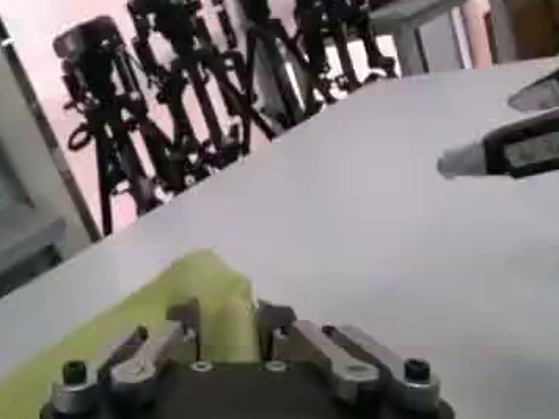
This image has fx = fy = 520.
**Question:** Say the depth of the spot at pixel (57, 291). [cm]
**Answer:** Around 47.5 centimetres.

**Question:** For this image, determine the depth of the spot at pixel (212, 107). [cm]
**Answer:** It's about 136.9 centimetres away.

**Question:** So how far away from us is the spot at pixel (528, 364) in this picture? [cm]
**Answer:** About 25.2 centimetres.

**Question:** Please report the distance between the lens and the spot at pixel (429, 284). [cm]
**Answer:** The spot at pixel (429, 284) sits about 32.5 centimetres away.

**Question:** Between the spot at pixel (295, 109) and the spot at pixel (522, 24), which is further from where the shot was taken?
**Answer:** The spot at pixel (522, 24) is the more distant one.

